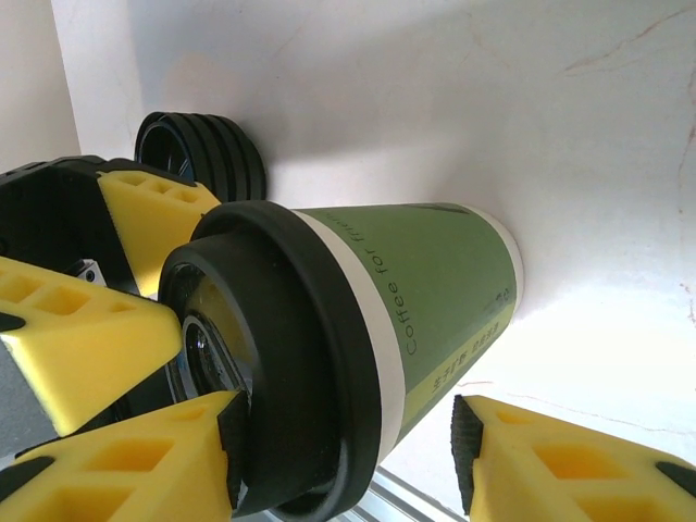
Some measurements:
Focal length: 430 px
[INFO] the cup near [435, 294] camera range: 12 centimetres
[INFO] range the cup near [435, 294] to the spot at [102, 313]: 9 centimetres
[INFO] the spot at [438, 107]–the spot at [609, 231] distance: 8 centimetres
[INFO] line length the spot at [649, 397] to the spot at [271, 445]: 14 centimetres
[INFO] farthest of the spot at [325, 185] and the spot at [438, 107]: the spot at [325, 185]
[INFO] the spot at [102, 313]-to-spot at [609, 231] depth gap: 4 centimetres
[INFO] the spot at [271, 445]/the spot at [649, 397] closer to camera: the spot at [271, 445]
